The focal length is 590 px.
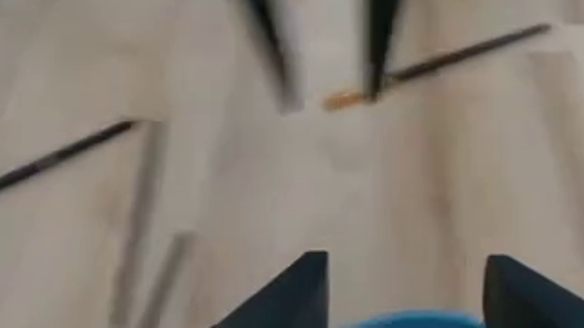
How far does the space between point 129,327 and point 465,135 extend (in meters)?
0.217

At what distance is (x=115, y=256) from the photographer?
322mm

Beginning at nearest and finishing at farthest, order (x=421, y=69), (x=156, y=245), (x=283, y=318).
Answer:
1. (x=283, y=318)
2. (x=156, y=245)
3. (x=421, y=69)

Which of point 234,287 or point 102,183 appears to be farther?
point 102,183

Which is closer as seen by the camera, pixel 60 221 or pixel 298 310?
pixel 298 310

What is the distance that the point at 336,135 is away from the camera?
0.360 m

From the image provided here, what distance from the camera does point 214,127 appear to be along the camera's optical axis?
37.1cm

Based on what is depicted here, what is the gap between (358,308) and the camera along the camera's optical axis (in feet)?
0.953

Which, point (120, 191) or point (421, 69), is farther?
point (421, 69)

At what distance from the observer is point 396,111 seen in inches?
14.48

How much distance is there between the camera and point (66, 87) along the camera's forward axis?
15.86 inches

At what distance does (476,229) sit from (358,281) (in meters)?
0.072

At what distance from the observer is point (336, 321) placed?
28.7 centimetres

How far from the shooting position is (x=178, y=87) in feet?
1.293

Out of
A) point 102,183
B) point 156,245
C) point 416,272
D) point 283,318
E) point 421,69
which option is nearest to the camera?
point 283,318

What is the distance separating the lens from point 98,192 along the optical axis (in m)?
0.348

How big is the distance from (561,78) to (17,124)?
1.146 ft

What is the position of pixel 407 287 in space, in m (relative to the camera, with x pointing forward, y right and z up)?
(0.295, 0.059, -0.063)

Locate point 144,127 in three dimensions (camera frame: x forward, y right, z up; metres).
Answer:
(0.375, -0.090, 0.022)

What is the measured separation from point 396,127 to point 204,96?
12.5 centimetres

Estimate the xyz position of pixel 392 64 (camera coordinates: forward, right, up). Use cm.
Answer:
(39.4, 6.9, 6.7)

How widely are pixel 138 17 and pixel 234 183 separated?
0.557 feet
